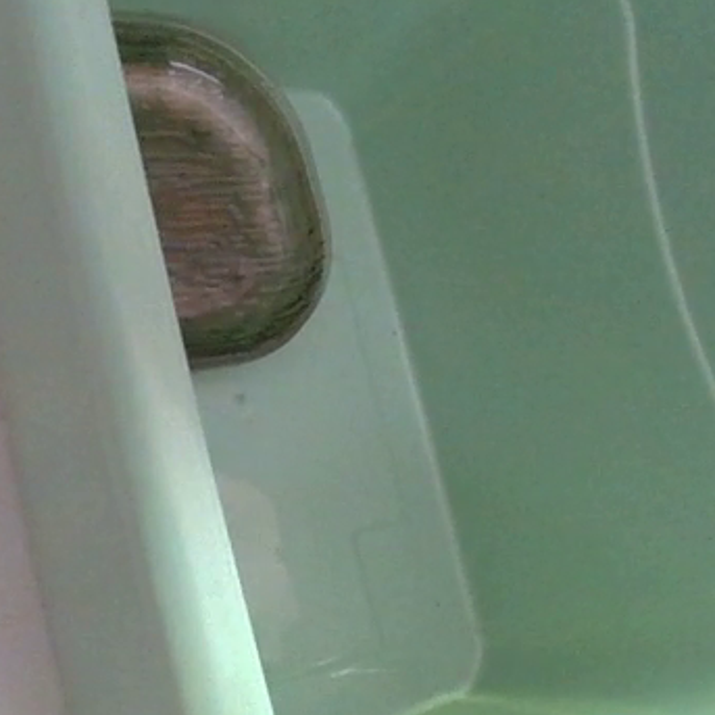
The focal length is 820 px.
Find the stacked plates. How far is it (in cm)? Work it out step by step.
Pixel: (222, 196)
Edge pixels: (198, 32), (270, 351)
Size in pixels = sqrt((270 - 198)**2 + (351 - 32)**2) = 327 px
Physical size ~ 14.3 cm
Depth = focal length * physical size / size in pixels = 820 * 14.3 / 327 = 35.9 cm
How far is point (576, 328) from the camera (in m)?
0.336
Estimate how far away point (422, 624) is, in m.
0.385
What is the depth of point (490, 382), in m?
0.374
